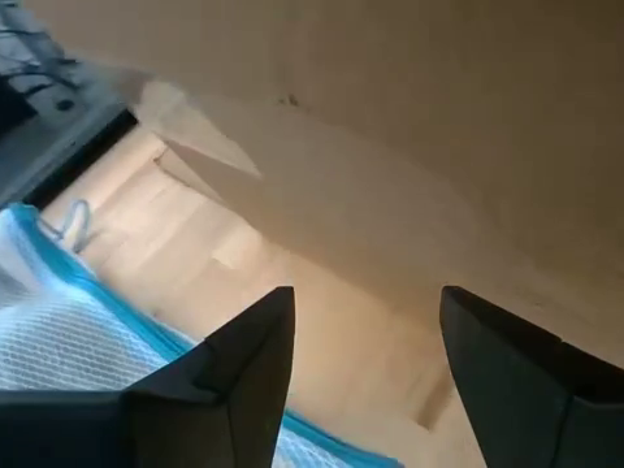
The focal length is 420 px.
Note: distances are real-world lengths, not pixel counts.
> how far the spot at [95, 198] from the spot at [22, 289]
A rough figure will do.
The vector from the spot at [95, 198] to the spot at [22, 289] has a length of 9cm.
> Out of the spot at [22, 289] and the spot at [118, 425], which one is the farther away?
Ranking the spot at [22, 289] and the spot at [118, 425] by depth, the farther comes out as the spot at [22, 289].
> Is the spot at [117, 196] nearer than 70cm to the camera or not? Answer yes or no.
yes
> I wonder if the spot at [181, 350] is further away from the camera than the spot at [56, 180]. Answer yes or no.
no
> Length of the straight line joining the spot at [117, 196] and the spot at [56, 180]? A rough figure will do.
From the spot at [117, 196] to the spot at [56, 180] it is 7cm.
